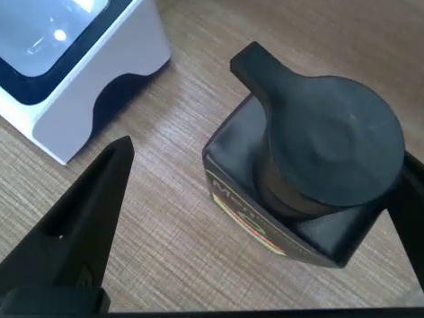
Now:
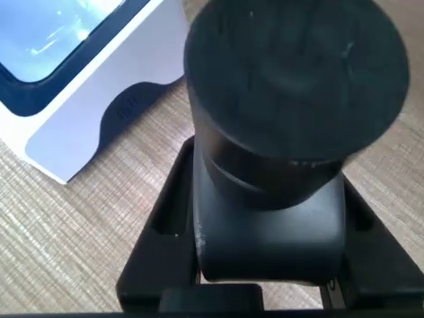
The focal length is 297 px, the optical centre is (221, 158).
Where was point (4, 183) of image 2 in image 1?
[11, 168]
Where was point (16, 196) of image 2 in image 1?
[22, 178]
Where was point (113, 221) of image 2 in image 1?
hidden
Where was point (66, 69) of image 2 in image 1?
[62, 65]
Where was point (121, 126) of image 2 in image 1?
[110, 113]
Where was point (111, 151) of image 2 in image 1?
[103, 135]
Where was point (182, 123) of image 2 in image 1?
[163, 108]
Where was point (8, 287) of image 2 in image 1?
hidden
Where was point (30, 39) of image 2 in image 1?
[29, 41]
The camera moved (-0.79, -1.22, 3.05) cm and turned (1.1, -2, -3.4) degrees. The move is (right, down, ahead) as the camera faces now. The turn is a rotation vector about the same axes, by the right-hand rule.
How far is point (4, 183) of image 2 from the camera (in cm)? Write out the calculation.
Same point in image 1: (11, 168)
Lens distortion: small
Corrected for the turn = (11, 168) rotated by (-1.1, 2, 3.4) degrees = (26, 162)
Shift in x = 26 − 4 = 22 px
Pixels from centre = 26 − 221 = -195 px
Depth = (focal length × move right − pixels from centre × move ahead) / shift = (297 × (-0.79) − (-195) × 3.05) / 22 = (-234.63 − (-594.75)) / 22 = 360.12 / 22 = 16.4 cm
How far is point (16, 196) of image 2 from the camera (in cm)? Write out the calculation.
Same point in image 1: (22, 178)
Lens distortion: small
Corrected for the turn = (22, 178) rotated by (-1.1, 2, 3.4) degrees = (36, 172)
Shift in y = 172 − 196 = -24 px
Pixels from centre = 172 − 158 = 14 px
Depth = (focal length × move down − pixels from centre × move ahead) / shift = (297 × (-1.22) − 14 × 3.05) / (-24) = (-362.34 − 42.7) / (-24) = -405.04 / (-24) = 16.9 cm
